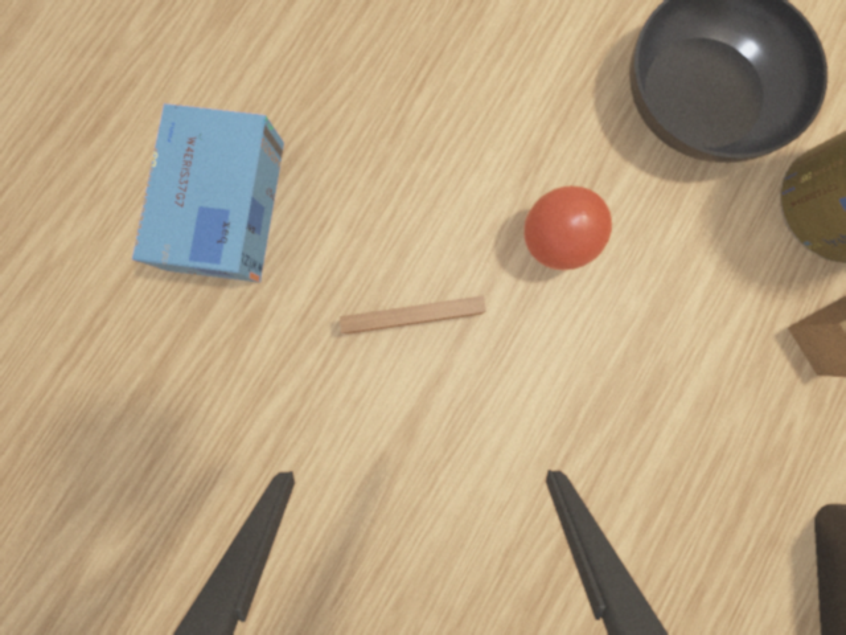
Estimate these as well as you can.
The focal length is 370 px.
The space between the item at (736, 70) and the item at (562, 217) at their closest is 4.9 cm.
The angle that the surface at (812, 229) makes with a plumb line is 0°.
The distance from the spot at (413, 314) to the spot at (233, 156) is 11.5 cm.
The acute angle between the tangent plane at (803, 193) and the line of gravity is 0°.
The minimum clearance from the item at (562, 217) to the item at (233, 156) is 13.2 cm.
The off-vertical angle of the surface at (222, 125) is 90°.
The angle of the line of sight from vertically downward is 6°.
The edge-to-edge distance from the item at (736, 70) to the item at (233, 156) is 18.3 cm.
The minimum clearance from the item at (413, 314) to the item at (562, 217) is 3.1 cm.
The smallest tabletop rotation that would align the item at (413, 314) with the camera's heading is 85°.
